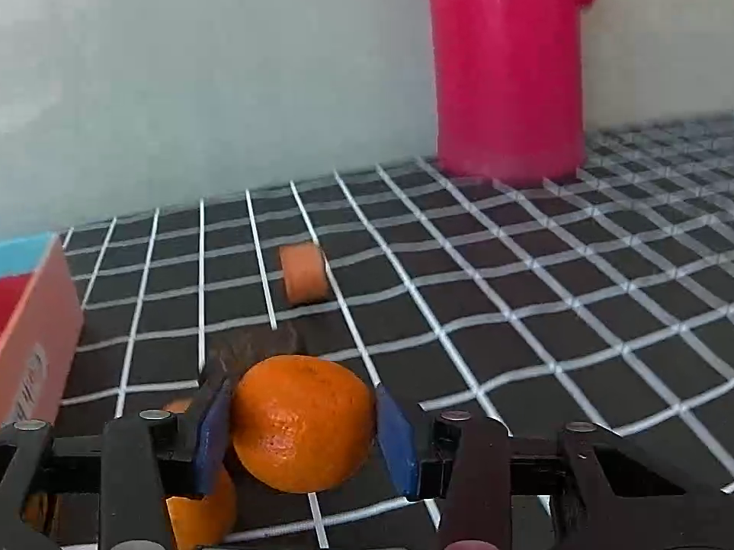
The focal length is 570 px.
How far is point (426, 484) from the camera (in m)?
0.096
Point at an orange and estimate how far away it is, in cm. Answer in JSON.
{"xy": [301, 425], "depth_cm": 12.5}
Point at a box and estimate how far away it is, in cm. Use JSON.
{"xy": [30, 328], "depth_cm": 23.1}
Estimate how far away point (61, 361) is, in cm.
26.9
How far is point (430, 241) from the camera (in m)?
0.366
